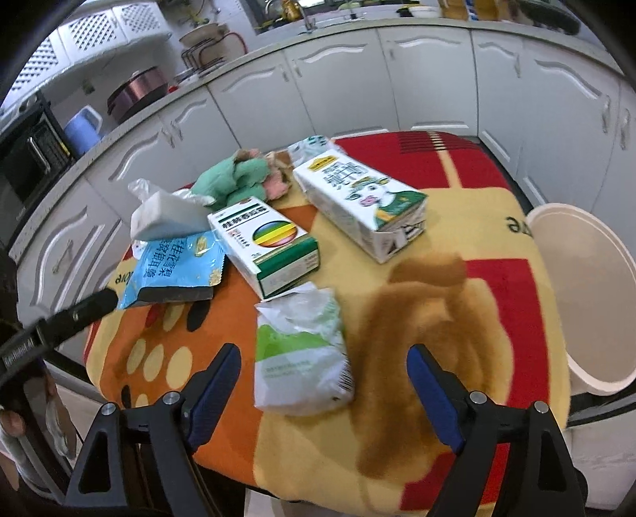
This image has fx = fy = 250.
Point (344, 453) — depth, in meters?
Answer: 0.106 meters.
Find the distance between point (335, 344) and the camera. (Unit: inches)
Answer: 5.0 inches.
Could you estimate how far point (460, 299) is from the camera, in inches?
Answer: 5.3 inches.
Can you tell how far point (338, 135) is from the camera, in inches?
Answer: 46.4 inches.
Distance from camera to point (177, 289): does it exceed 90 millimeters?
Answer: Yes.
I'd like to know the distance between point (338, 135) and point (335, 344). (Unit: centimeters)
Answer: 134.9 centimeters.
